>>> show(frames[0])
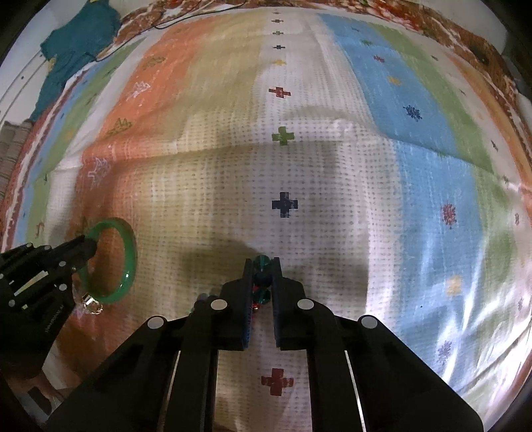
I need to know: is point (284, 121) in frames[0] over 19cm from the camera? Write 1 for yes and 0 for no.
0
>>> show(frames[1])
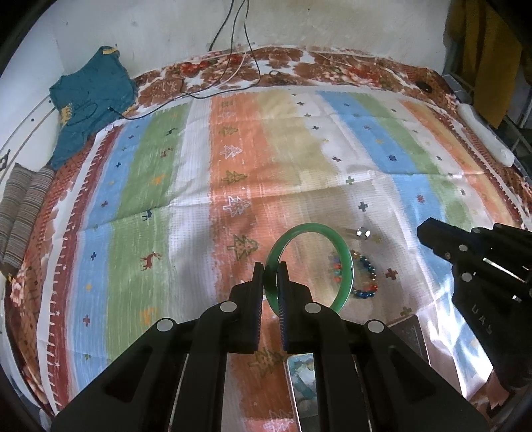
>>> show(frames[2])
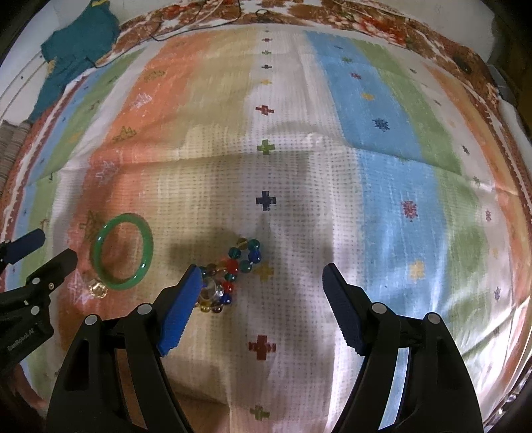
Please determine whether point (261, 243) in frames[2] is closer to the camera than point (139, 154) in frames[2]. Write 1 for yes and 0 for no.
1
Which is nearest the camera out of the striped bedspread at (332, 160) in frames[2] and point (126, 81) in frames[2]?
striped bedspread at (332, 160) in frames[2]
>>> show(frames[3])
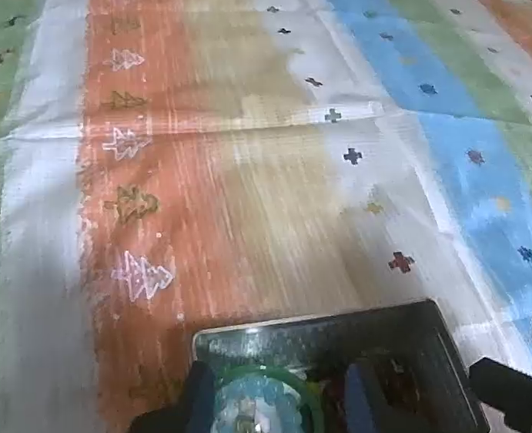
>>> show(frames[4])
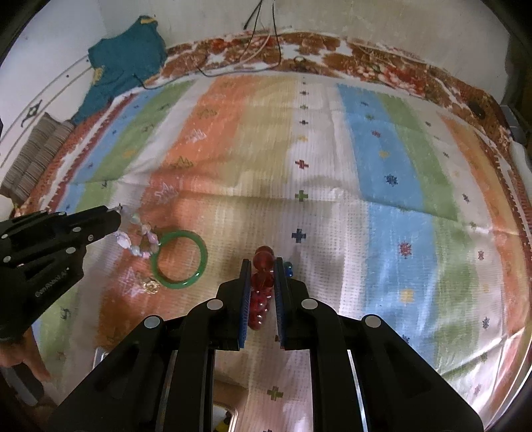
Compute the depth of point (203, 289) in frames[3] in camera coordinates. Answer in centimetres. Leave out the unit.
30.9
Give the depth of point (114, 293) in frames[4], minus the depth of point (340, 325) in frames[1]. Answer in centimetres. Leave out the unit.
12.4
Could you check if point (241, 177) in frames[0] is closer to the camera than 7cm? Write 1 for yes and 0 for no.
0
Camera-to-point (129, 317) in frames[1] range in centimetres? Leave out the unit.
20.0
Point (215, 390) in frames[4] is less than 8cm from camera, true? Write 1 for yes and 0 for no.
0
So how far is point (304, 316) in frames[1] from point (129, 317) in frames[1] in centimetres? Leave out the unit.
25.2
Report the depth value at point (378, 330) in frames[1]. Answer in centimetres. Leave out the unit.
6.1
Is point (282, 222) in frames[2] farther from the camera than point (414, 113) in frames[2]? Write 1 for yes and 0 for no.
0
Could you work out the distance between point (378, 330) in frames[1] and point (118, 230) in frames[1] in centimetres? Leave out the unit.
35.9
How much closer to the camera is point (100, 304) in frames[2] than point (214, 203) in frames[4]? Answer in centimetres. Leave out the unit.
11.9
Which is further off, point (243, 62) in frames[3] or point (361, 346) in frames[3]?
point (243, 62) in frames[3]
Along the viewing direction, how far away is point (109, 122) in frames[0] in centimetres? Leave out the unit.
17.8
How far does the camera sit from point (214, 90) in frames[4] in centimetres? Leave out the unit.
40.9
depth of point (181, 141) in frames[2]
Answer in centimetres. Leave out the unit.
18.9
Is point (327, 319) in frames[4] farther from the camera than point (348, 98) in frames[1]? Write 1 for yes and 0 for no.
0
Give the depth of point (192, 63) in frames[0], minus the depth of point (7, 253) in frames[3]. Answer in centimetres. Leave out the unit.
-10.2
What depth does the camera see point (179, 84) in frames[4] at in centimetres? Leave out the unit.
45.7
